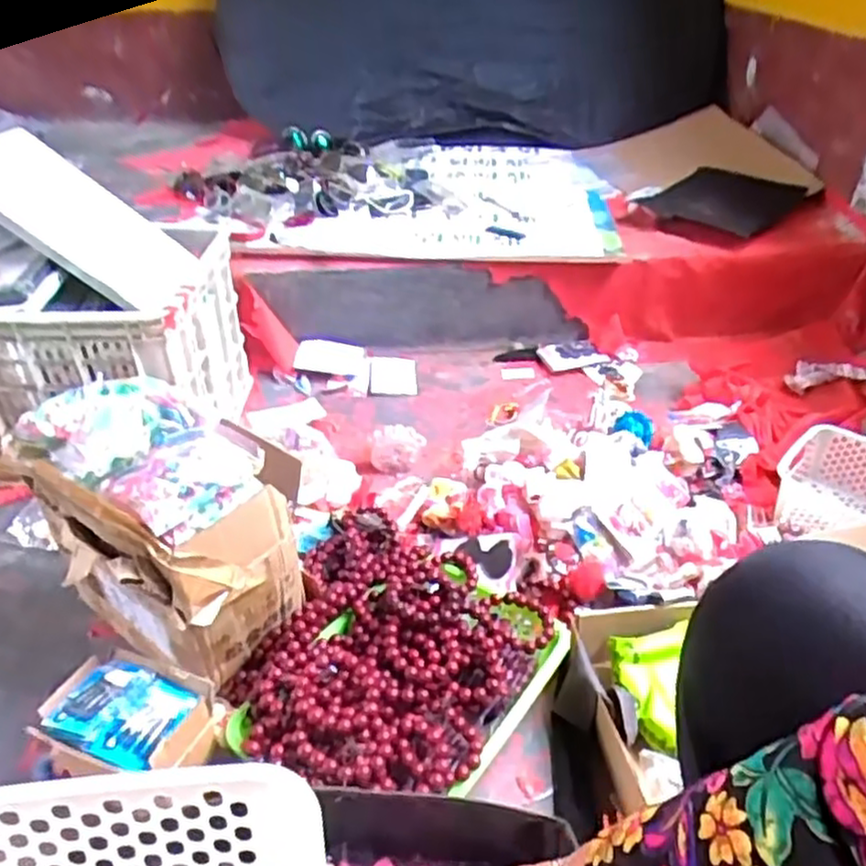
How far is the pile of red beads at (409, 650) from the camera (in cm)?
82.6
